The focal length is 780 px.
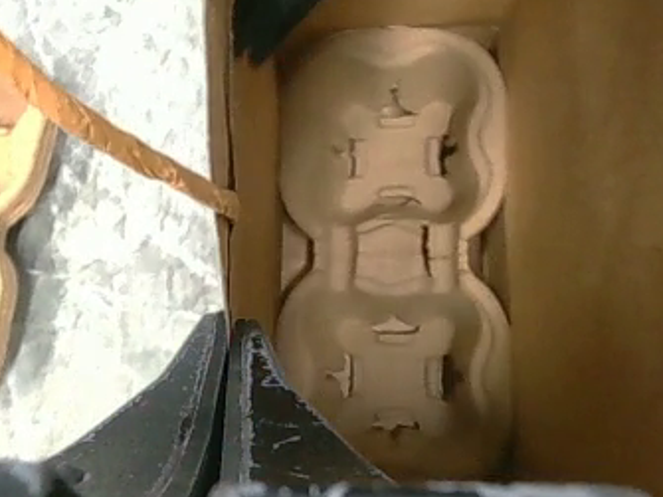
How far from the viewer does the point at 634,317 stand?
0.798 feet

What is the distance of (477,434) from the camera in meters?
0.345

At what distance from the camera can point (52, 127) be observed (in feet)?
1.435

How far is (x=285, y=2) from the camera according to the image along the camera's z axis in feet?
0.572

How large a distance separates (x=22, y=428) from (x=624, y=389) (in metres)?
0.337

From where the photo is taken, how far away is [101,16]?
0.513 m

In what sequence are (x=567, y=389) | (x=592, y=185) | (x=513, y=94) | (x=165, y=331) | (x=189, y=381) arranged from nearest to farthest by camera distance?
(x=189, y=381), (x=592, y=185), (x=567, y=389), (x=513, y=94), (x=165, y=331)

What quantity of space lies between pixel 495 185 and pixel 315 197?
8.0 cm

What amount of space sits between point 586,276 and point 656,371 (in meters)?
0.052

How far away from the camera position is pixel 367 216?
0.353 m

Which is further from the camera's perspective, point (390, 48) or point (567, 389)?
point (390, 48)

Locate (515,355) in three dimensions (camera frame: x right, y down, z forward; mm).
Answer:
(79, 46, 342)

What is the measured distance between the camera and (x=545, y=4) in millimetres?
296

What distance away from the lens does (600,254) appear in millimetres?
265

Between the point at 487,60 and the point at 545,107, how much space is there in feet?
0.158

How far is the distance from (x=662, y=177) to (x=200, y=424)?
7.08 inches

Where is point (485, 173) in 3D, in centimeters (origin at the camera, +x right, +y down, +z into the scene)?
(6.7, -3.3, 34.8)

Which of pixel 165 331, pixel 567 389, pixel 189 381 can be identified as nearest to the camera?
pixel 189 381

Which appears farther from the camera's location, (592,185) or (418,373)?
(418,373)

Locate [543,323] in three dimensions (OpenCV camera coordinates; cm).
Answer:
(8.3, 3.0, 31.3)

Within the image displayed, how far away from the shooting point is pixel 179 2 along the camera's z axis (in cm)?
51.2

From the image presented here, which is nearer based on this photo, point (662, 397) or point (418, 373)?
point (662, 397)

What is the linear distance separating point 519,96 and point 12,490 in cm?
31.9
